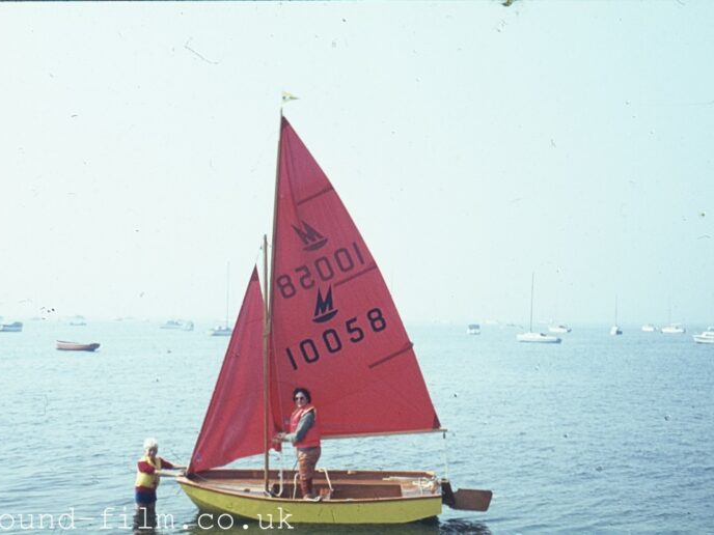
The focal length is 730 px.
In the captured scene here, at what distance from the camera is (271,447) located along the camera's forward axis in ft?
55.7

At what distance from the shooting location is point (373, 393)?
17156mm

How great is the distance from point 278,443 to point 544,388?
164 feet

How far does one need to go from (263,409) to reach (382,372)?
10.1 ft

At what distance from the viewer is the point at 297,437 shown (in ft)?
53.5

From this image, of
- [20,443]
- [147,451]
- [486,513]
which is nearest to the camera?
[147,451]

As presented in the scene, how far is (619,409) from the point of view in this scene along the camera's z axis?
48.6 metres

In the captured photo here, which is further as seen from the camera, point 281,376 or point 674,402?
point 674,402

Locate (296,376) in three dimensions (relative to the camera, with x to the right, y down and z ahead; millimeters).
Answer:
(-1413, 2546, 16937)

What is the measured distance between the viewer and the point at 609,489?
24.8 metres

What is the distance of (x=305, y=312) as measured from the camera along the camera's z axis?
16828 millimetres

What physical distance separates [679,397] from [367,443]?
1328 inches

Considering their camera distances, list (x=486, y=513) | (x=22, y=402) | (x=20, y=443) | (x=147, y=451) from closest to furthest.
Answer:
(x=147, y=451) < (x=486, y=513) < (x=20, y=443) < (x=22, y=402)

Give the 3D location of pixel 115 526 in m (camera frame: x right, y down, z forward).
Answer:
(-6.14, 6.59, 18.53)

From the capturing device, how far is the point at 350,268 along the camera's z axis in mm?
16922

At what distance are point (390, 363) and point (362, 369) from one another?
2.25ft

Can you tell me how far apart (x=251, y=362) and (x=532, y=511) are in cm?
978

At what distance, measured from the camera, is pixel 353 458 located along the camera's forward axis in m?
28.8

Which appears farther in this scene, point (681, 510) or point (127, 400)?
point (127, 400)

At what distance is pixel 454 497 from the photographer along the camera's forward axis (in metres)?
17.0

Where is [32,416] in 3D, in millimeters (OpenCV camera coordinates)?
(-18561, 8524, 41686)

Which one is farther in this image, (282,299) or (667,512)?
(667,512)

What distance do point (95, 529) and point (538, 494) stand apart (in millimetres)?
13576
